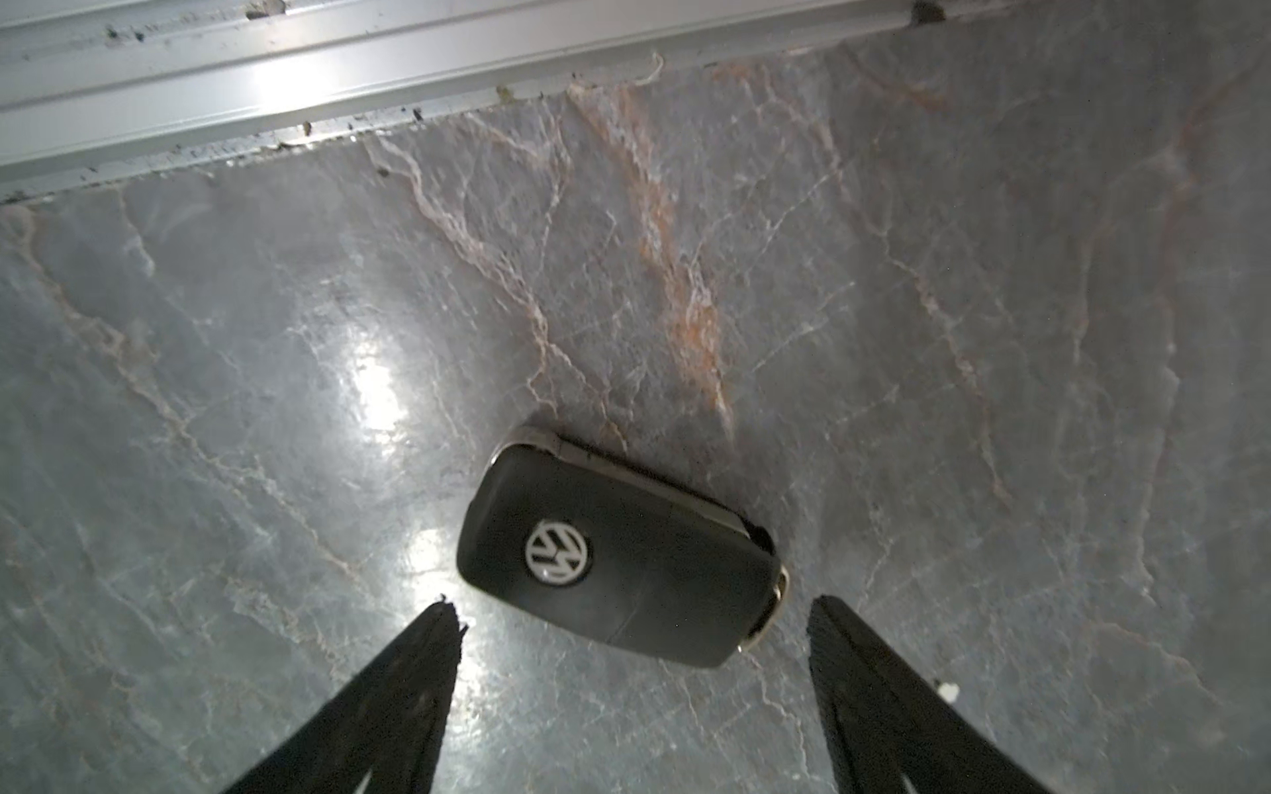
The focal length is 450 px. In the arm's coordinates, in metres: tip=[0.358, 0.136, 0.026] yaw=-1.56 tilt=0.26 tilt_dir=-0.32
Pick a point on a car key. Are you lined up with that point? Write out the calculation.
Car key: at (619, 556)
Where the gripper would land: (634, 631)
Offset right in the picture ≈ -0.004 m
Offset up in the picture ≈ 0.019 m
Picture right, in the arm's axes = (cos(yaw), sin(yaw)) = (cos(-1.56), sin(-1.56)) = (0.011, -1.000)
Picture up, in the arm's axes = (-sin(yaw), cos(yaw)) = (1.000, 0.011)
Move = offset right * picture right + offset up * picture up = -0.004 * (0.011, -1.000) + 0.019 * (1.000, 0.011) = (0.019, 0.004) m
Target = tip + move = (0.358, 0.136) + (0.019, 0.004) = (0.377, 0.140) m
Distance to move = sqrt(0.019^2 + 0.004^2) = 0.019 m
Lined up (within 0.02 m)? 0.019 < 0.02, so yes
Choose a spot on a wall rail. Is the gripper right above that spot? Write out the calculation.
Wall rail: at (275, 75)
Where the gripper would land: (634, 631)
Offset right in the picture ≈ -0.067 m
Offset up in the picture ≈ 0.106 m
Picture right, in the arm's axes = (cos(yaw), sin(yaw)) = (cos(-1.56), sin(-1.56)) = (0.011, -1.000)
Picture up, in the arm's axes = (-sin(yaw), cos(yaw)) = (1.000, 0.011)
Move = offset right * picture right + offset up * picture up = -0.067 * (0.011, -1.000) + 0.106 * (1.000, 0.011) = (0.105, 0.068) m
Target = tip + move = (0.358, 0.136) + (0.105, 0.068) = (0.463, 0.204) m
Distance to move = sqrt(0.105^2 + 0.068^2) = 0.125 m
Lined up (within 0.02 m)? 0.125 >= 0.02, so no
